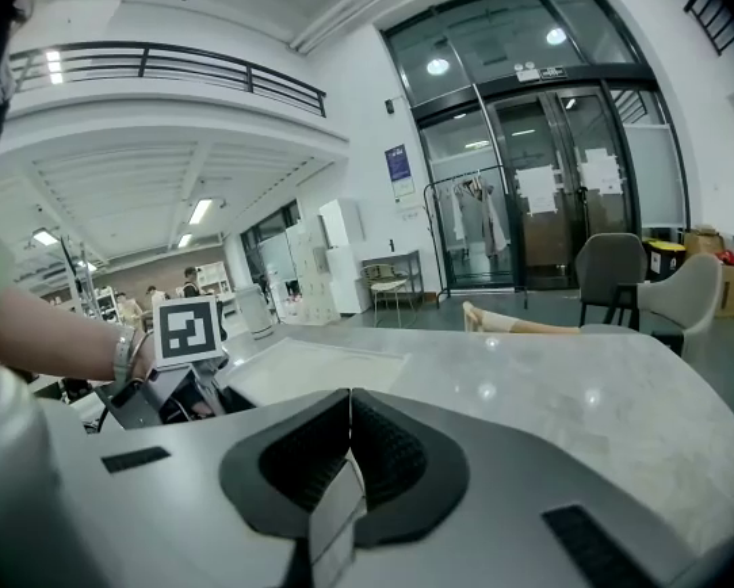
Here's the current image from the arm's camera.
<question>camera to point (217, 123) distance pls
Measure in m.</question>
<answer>1.24m</answer>
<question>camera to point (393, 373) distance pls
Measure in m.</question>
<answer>0.21m</answer>
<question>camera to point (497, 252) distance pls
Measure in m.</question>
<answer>1.87m</answer>
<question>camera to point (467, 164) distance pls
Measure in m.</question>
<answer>2.22m</answer>
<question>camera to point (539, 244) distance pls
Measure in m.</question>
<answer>2.03m</answer>
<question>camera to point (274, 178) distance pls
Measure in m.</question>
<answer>3.27m</answer>
